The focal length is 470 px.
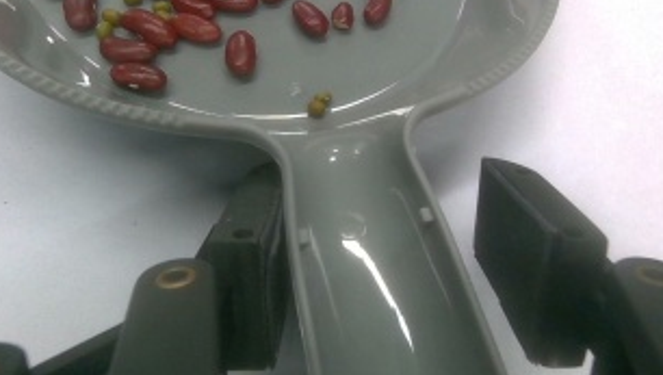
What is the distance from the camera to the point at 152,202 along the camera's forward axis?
0.388ft

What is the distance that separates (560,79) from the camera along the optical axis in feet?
0.499

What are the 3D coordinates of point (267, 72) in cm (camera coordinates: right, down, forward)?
(-1.8, -3.3, 13.5)

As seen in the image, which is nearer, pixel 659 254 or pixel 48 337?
pixel 48 337

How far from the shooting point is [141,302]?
60mm

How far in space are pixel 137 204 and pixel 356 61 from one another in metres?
0.071

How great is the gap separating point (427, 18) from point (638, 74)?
0.076 m

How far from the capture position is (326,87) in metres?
0.129

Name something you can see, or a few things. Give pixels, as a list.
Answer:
- dustpan (317, 124)

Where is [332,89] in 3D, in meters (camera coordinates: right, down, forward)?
(0.000, -0.027, 0.127)

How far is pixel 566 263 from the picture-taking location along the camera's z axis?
0.227 ft

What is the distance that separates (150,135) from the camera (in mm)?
126

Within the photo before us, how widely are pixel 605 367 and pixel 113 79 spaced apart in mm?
124

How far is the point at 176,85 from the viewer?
0.132 meters

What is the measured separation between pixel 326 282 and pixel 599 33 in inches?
5.82

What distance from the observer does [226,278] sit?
0.225 feet

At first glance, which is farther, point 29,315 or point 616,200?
point 616,200

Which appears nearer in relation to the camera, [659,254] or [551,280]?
[551,280]
